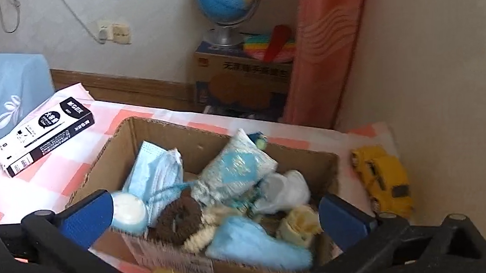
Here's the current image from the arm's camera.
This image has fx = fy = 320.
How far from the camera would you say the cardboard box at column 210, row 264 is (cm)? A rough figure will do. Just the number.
23
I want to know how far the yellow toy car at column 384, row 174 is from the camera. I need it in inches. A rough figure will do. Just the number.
13
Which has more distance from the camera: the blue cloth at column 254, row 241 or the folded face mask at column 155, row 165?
folded face mask
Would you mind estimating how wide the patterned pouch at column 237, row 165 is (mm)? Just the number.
41
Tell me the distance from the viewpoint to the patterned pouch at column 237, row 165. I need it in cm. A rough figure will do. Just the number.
28
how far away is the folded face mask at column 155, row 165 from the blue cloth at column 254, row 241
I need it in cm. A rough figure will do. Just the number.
13
